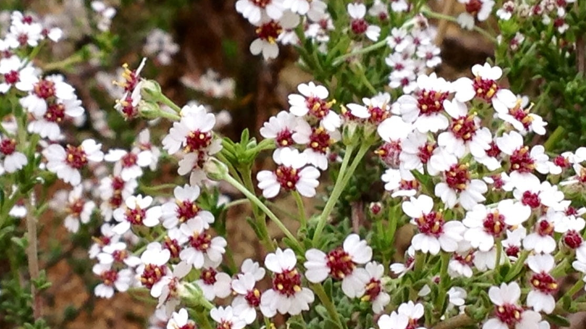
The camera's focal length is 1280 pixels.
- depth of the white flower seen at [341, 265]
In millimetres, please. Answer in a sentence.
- The depth of the white flower seen at [341, 265] is 177 mm.
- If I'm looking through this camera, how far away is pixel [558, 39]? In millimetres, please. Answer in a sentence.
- Looking through the camera, pixel [558, 39] is about 221 mm away.
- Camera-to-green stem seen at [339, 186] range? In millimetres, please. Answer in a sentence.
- The distance between the lens and the green stem seen at [339, 186] is 178 mm.
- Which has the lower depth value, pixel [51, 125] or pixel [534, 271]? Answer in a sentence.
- Between pixel [534, 271] and pixel [51, 125], the nearer to the camera turns out to be pixel [534, 271].
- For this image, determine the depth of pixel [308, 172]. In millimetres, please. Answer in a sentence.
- Measured from the camera, pixel [308, 172] is 180 mm away.
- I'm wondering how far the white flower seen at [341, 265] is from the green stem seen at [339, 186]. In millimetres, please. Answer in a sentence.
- distance from the green stem seen at [339, 186] to the white flower seen at [341, 265] is roughly 11 mm
